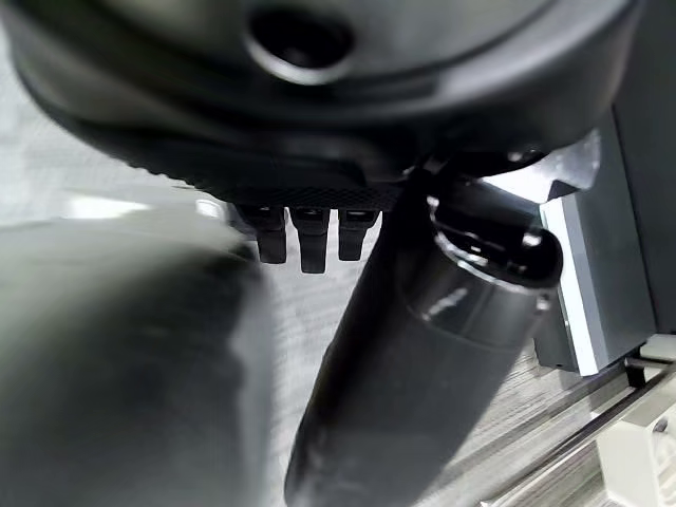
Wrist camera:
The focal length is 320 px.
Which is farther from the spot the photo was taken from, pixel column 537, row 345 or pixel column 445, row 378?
That's pixel column 537, row 345.

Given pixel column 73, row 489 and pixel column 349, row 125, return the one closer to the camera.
pixel column 349, row 125

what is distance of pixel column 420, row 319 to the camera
The depth is 2.4 inches.

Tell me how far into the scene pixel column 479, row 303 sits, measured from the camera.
About 2.3 inches.

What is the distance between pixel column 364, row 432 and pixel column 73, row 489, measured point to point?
Roughly 3.6 inches.

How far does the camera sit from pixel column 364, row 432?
The depth is 3.1 inches.

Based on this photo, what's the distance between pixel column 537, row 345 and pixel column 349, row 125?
It comes to 39.7 inches.

